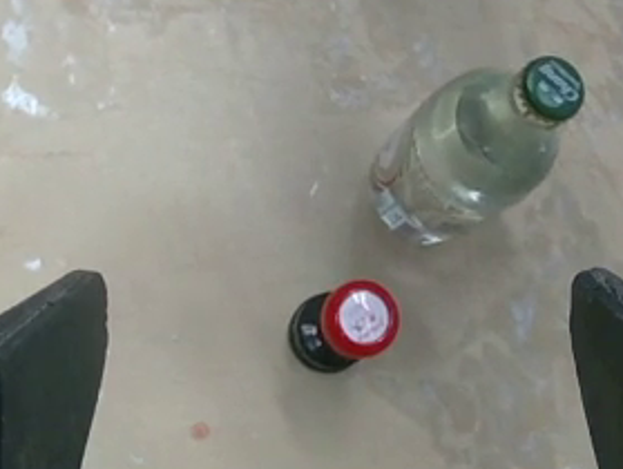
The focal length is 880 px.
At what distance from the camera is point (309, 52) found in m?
0.505

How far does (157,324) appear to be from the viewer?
17.83 inches

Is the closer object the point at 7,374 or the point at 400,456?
the point at 7,374

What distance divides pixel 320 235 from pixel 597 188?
0.178 meters

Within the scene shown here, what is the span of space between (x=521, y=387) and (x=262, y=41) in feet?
0.801

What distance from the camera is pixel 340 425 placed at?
0.463 metres

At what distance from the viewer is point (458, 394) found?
48.1cm

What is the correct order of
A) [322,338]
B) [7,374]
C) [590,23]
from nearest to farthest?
1. [7,374]
2. [322,338]
3. [590,23]

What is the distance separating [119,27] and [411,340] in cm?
23.5

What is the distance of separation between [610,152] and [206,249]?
0.258 meters

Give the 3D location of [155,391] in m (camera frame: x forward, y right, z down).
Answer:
(0.446, -0.078, 0.078)

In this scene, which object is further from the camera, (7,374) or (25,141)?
(25,141)

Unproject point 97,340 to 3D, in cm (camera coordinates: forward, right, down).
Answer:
(14.6, -3.5, 1.7)

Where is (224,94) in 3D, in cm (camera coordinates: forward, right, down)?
(48.8, -4.8, -7.8)

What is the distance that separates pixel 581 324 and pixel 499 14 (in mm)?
432

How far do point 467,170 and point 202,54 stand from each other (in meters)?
0.183

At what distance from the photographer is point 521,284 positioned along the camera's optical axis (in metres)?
0.504

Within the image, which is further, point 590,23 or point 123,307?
point 590,23

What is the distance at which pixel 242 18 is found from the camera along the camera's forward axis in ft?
1.640

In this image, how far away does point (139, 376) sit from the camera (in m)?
0.446

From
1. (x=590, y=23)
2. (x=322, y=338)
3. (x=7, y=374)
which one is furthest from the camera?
(x=590, y=23)

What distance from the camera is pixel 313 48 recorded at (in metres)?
0.507

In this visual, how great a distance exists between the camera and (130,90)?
476mm
